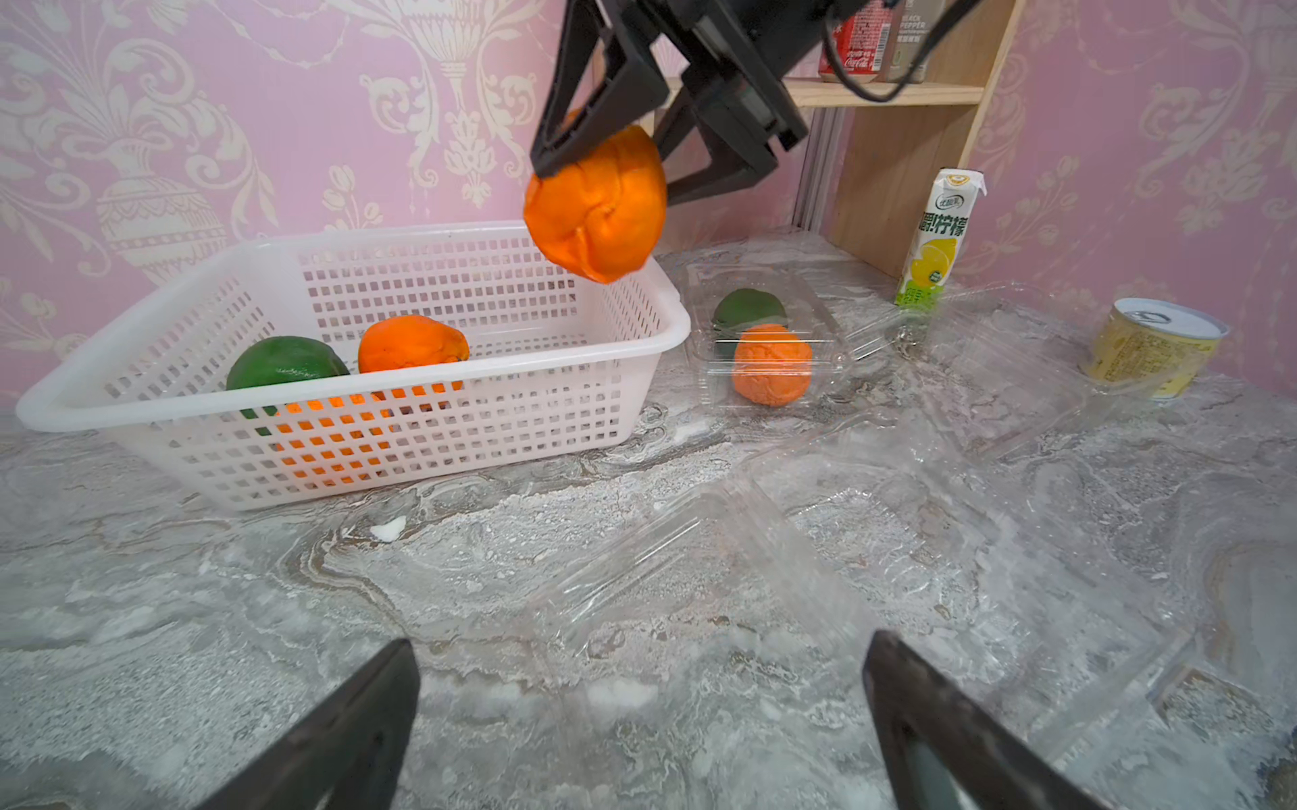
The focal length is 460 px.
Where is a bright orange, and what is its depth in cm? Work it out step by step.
Location: (772, 362)
Edge pixels: (768, 405), (777, 324)
Size in the image = sqrt((777 - 768)**2 + (405 - 324)**2) = 81 px
True size ~ 6.5 cm
Depth = focal length * true size / size in the image = 460 * 6.5 / 81 = 36.9 cm
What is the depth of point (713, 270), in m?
0.658
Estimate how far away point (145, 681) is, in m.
0.223
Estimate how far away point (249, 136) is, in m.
0.419
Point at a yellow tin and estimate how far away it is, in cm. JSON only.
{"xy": [1150, 352], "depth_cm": 40.2}
